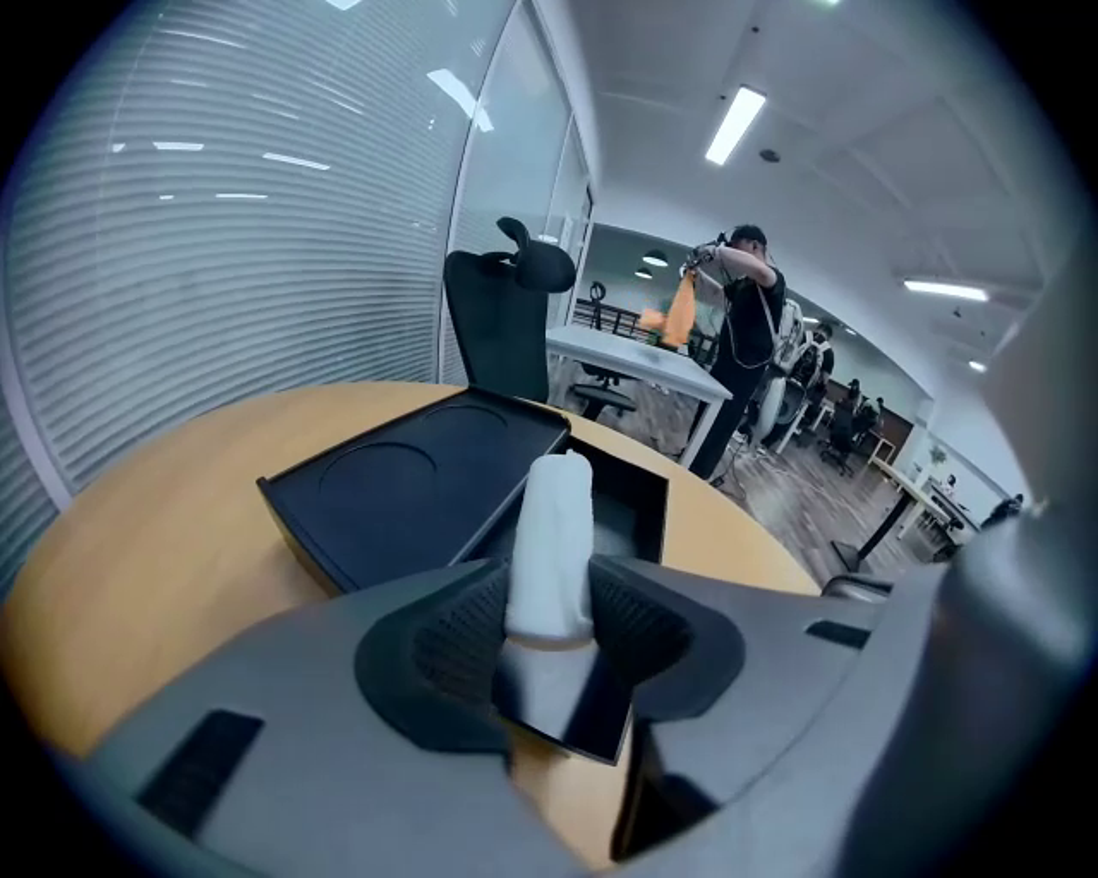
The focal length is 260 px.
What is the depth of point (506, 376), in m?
0.684
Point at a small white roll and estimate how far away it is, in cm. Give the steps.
Pixel: (555, 537)
Endpoints: (515, 545), (592, 545)
Size in pixels = 592 - 515 = 77 px
Physical size: about 3.2 cm
Distance = focal length * physical size / size in pixels = 260 * 3.2 / 77 = 10.8 cm
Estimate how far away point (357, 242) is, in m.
0.455
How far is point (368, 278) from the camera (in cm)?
53.2
